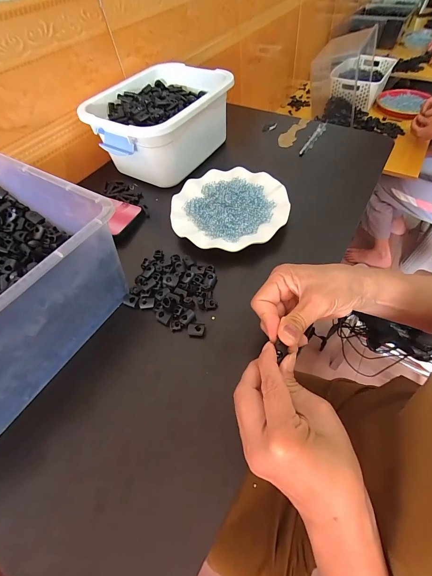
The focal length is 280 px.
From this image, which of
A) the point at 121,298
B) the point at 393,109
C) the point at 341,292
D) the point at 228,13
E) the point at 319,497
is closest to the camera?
the point at 319,497

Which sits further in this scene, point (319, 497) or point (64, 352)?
point (64, 352)

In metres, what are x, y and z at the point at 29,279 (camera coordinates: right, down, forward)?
(-0.150, -0.009, 0.236)

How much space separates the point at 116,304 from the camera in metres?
0.377

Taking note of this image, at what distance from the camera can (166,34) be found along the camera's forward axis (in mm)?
541

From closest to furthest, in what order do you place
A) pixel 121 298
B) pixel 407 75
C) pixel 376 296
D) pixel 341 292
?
1. pixel 341 292
2. pixel 376 296
3. pixel 121 298
4. pixel 407 75

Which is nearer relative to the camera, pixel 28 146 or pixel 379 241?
pixel 28 146

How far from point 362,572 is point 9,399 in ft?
1.053

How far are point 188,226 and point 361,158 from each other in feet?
1.280

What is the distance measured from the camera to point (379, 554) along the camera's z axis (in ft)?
0.636

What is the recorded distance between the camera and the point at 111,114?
0.471 meters

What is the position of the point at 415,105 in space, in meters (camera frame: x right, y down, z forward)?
(0.750, -0.689, 0.942)

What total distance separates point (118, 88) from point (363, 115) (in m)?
0.900

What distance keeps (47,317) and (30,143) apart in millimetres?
335

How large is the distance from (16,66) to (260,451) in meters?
0.564

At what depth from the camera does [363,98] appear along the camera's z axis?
3.051 feet

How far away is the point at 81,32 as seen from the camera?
0.426 metres

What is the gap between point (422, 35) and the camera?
1.219 metres

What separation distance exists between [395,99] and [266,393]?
1.285 meters

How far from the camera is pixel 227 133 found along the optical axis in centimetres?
56.6

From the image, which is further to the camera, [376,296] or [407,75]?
[407,75]

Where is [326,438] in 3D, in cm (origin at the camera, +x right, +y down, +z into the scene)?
(7.9, 10.5, 20.5)

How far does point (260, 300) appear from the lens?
0.276m
